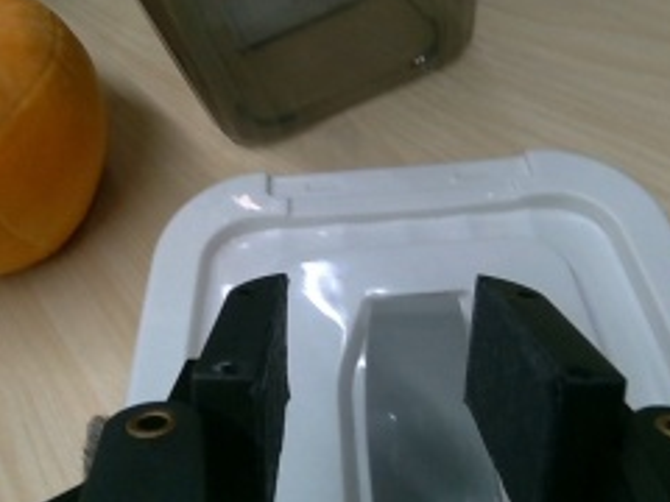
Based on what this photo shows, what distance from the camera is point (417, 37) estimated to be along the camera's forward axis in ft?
0.851

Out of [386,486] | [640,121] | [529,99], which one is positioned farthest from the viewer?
[529,99]

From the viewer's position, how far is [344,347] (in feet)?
0.610

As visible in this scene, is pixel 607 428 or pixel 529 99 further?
pixel 529 99

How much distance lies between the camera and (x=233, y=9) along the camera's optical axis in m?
0.218

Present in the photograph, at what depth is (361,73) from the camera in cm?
26.4

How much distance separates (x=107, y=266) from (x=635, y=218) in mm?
201

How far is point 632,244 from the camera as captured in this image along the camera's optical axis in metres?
0.196

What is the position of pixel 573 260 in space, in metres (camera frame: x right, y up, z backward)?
(0.080, -0.003, -0.205)

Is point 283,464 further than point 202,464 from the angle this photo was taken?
Yes

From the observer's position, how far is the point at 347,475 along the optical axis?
0.536 ft

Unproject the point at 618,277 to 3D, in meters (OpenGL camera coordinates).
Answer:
(0.092, -0.009, -0.199)

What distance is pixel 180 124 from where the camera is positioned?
0.979ft

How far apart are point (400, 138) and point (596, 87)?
0.266ft

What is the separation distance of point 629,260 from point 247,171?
156mm

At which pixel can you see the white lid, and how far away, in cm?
[428, 363], 16.5 cm

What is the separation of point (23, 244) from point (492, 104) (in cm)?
19.6

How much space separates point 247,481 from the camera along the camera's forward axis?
6.9 cm
